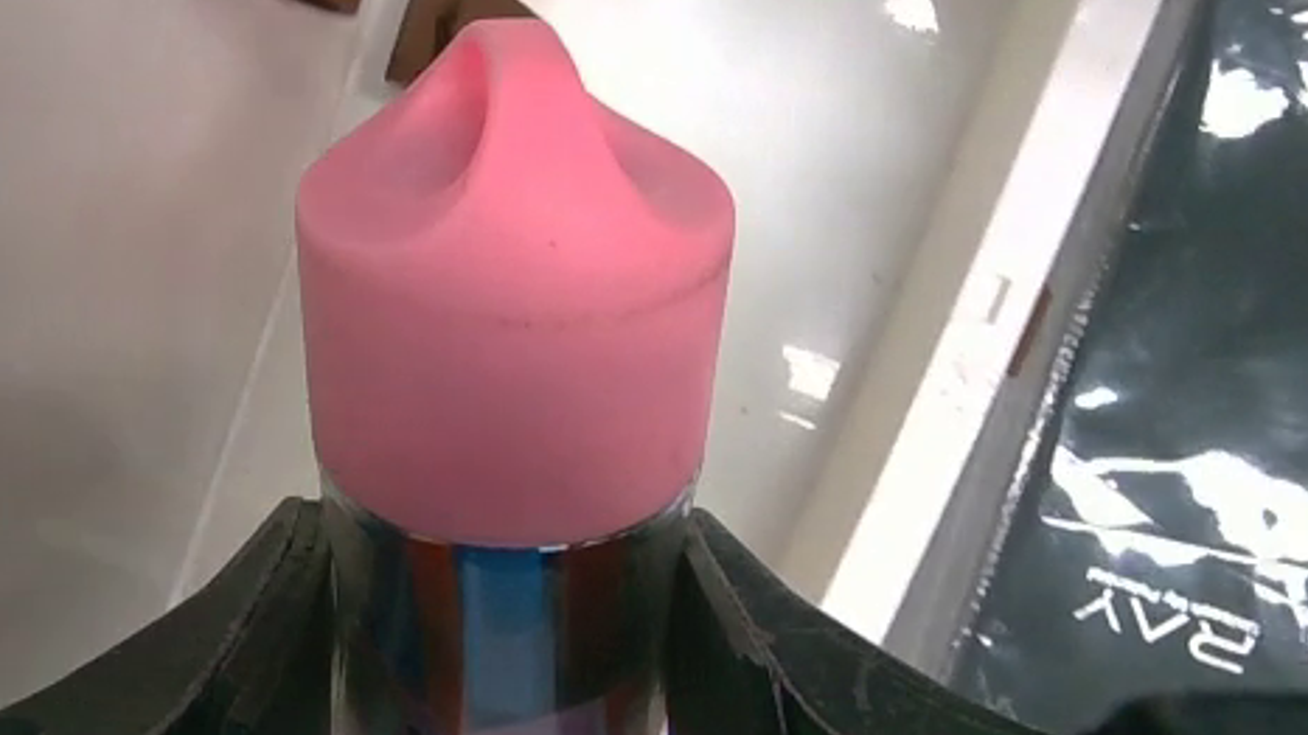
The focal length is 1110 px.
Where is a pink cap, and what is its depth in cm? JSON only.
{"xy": [515, 256], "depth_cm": 9.2}
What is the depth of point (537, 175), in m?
0.093
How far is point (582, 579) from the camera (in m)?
0.111
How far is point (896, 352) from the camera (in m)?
0.253
